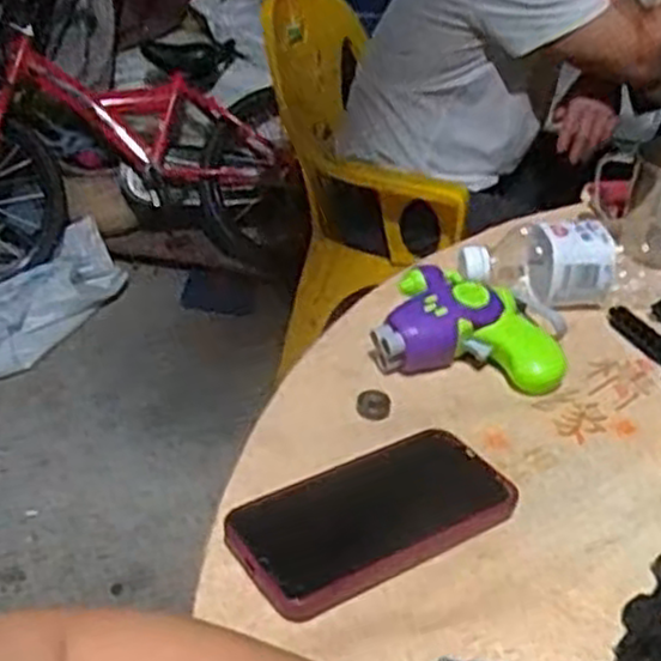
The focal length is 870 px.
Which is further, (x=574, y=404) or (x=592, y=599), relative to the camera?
(x=574, y=404)

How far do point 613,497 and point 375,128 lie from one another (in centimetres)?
111.7

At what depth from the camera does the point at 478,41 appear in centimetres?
138.4

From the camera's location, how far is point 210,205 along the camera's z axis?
2018mm

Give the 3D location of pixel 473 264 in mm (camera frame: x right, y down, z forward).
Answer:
(110, -51, 678)

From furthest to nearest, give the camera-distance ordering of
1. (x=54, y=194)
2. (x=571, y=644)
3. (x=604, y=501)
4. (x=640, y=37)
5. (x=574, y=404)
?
(x=54, y=194), (x=640, y=37), (x=574, y=404), (x=604, y=501), (x=571, y=644)

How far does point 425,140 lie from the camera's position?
4.913 feet

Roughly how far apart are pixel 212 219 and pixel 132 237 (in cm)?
19.1

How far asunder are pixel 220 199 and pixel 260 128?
18.7 cm

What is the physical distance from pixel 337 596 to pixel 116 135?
1.649 m

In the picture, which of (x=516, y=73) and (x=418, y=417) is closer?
(x=418, y=417)

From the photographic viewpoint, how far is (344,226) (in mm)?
1538

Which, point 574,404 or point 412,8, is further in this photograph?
point 412,8

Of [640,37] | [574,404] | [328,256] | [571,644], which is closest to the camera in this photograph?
[571,644]

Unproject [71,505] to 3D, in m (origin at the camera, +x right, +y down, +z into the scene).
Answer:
(-0.447, 0.303, 1.484)

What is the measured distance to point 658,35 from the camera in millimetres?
1357

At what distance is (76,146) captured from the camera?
191.2 centimetres

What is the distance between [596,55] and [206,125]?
0.942m

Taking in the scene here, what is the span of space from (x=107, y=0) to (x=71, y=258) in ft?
1.946

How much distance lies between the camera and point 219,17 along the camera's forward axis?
199.7 centimetres

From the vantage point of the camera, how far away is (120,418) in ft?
5.357

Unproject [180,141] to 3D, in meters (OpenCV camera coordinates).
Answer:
(-0.351, -0.440, 2.027)

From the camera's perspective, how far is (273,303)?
6.920ft
